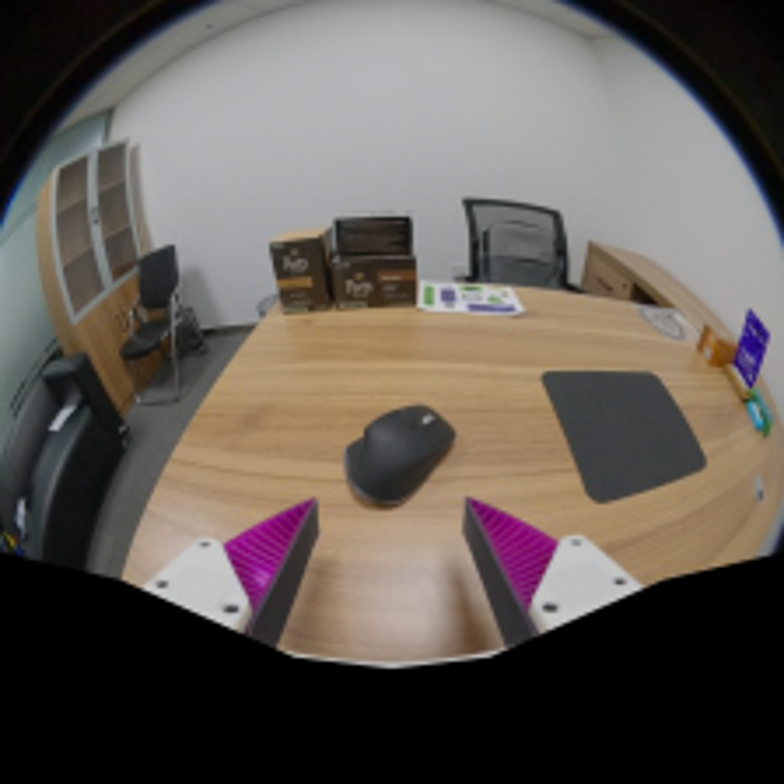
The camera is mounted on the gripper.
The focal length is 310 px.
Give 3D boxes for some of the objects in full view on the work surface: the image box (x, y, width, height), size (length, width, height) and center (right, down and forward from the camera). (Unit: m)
1. black computer mouse: [343, 406, 112, 98]; [0.109, 0.066, 0.050]; [0.011, 0.056, 0.275] m

